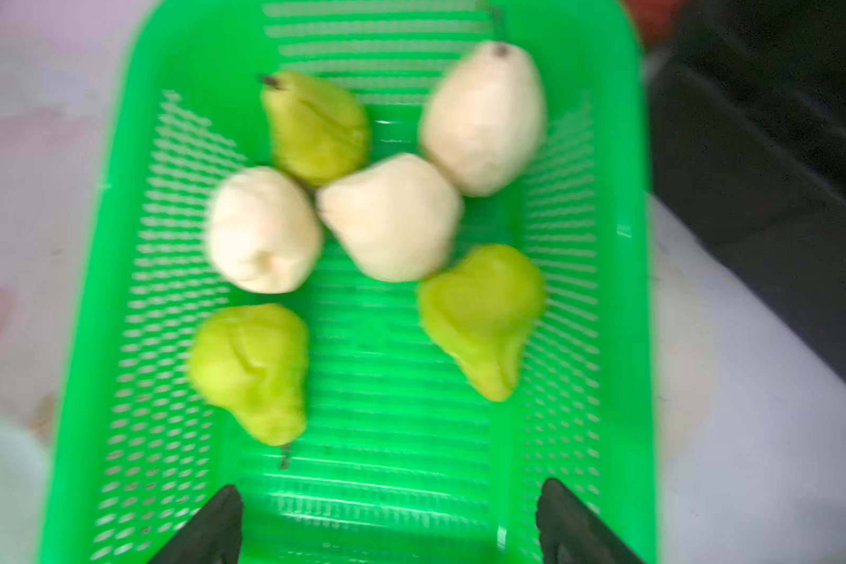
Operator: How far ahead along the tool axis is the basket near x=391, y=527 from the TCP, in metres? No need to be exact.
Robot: 0.09m
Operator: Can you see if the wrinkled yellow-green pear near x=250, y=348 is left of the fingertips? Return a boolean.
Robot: True
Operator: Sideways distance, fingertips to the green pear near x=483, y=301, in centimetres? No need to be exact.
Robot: Right by 5cm
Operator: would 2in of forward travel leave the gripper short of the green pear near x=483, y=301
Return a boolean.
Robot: True
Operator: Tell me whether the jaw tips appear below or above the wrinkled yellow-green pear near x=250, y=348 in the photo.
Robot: Below
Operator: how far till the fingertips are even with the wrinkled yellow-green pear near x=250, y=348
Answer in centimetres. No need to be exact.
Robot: 11cm
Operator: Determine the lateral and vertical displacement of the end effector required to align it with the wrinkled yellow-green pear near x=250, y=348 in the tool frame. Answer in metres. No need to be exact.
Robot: Left by 0.08m, down by 0.03m
